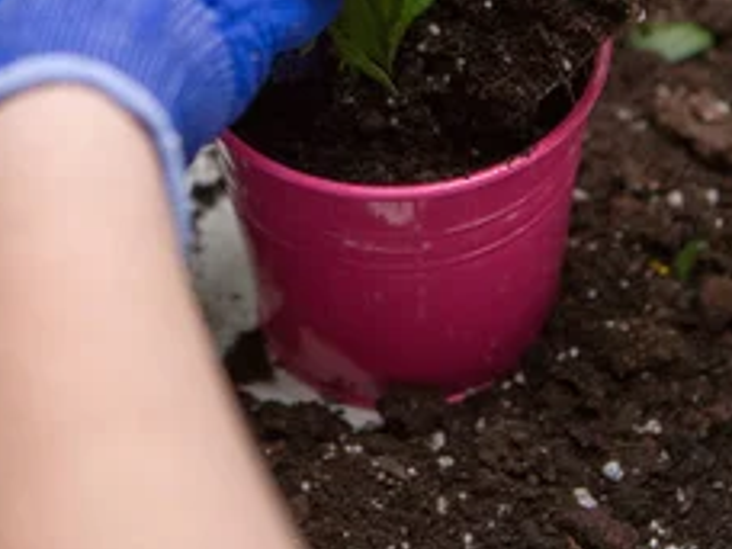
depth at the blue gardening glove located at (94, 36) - 83.0 cm
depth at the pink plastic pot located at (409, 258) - 98.2 cm
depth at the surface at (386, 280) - 99.4 cm
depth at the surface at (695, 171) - 113.0 cm
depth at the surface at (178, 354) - 77.2 cm
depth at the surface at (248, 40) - 89.2 cm
